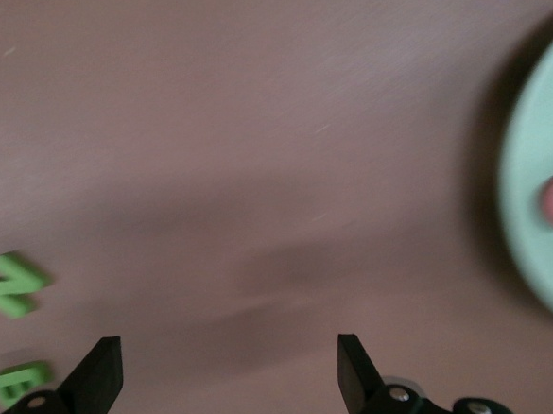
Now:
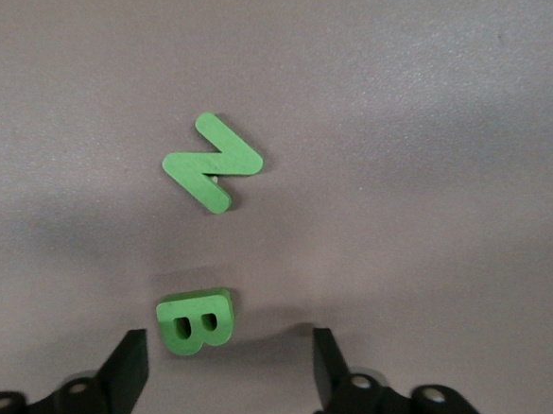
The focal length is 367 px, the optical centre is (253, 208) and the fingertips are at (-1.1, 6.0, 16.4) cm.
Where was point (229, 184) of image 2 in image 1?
[26, 296]
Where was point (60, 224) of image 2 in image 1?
out of view
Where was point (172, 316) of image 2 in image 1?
out of view
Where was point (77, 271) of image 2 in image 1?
out of view
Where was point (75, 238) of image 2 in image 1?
out of view
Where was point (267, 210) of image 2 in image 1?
[55, 309]
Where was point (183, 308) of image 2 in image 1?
[6, 380]
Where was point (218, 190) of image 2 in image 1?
[12, 304]
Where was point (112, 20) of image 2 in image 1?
out of view
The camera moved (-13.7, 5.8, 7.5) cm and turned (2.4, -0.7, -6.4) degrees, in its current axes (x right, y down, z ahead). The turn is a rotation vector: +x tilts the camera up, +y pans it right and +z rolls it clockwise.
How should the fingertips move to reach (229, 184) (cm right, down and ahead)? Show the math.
Same point in image 1: (26, 296)
Lens distortion: small
Corrected for the turn = (26, 296) rotated by (-2.4, 0.7, 6.4) degrees = (21, 286)
Shift in x = 21 - 229 = -208 px
Pixels from centre = 21 - 253 = -232 px
Depth = (focal length * move right - pixels from centre * move ahead) / shift = (367 * (-13.7) - (-232) * 7.5) / (-208) = (-5027.9 - (-1740)) / (-208) = -3287.9 / (-208) = 15.8 cm
Right of the camera = (x - centre x) * depth / focal length = (229 - 253) * 15.8 / 367 = -1.0 cm
Down from the camera = (y - centre y) * depth / focal length = (184 - 208) * 15.8 / 367 = -1.0 cm
From the fingertips = (right, down, depth) - fingertips = (-1.0, -1.0, 15.8) - (-1.1, 6.0, 16.4) = (0.1, -7.0, -0.6) cm
Would closing now pinch that exact spot? no
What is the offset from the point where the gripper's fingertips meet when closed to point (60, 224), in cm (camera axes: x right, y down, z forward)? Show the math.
Same point in image 1: out of view, so can't triangulate
Depth: about 16.0 cm
Right of the camera = (x - centre x) * depth / focal length = (60 - 253) * 16.0 / 367 = -8.4 cm
Down from the camera = (y - centre y) * depth / focal length = (224 - 208) * 16.0 / 367 = 0.7 cm
From the fingertips = (right, down, depth) - fingertips = (-8.4, 0.7, 16.0) - (-1.1, 6.0, 16.4) = (-7.3, -5.3, -0.4) cm
Would closing now pinch that exact spot? no
